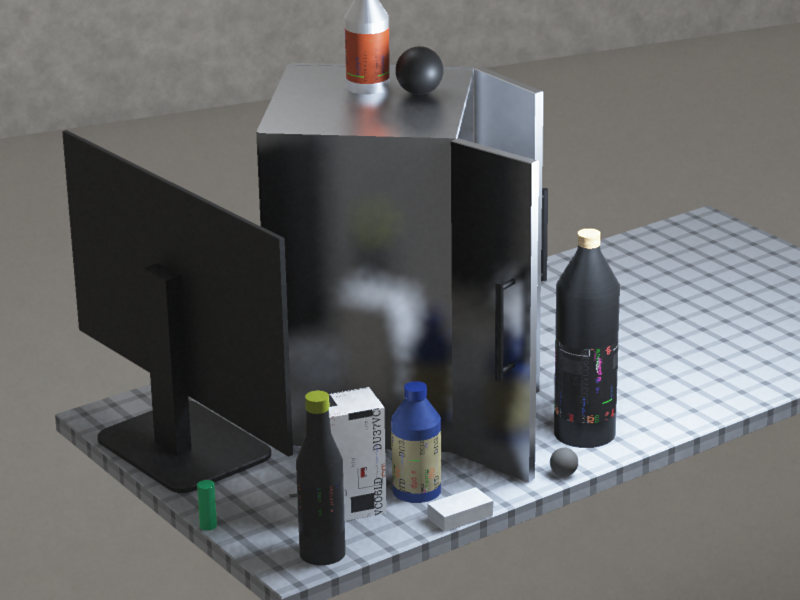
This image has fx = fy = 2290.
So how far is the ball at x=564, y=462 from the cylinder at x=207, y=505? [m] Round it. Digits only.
0.5

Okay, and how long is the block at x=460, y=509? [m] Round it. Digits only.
0.1

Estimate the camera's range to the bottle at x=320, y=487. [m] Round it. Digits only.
2.9

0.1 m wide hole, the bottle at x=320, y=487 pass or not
yes

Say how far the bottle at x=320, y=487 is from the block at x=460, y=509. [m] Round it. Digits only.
0.2

